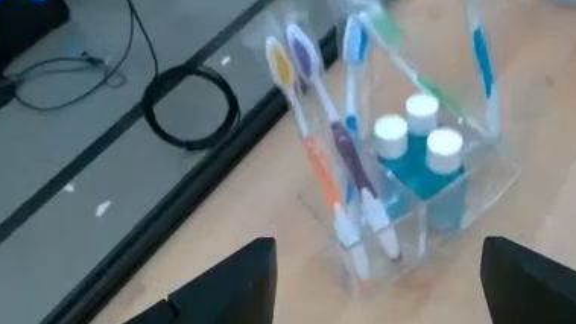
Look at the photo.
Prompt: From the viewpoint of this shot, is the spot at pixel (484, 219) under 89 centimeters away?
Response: yes

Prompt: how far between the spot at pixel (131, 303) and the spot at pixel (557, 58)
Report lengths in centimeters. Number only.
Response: 43.7

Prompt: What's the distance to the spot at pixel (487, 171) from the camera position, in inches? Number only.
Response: 15.4

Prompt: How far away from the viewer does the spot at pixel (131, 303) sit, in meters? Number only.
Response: 0.388

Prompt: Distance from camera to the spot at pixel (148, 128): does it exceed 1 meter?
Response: yes

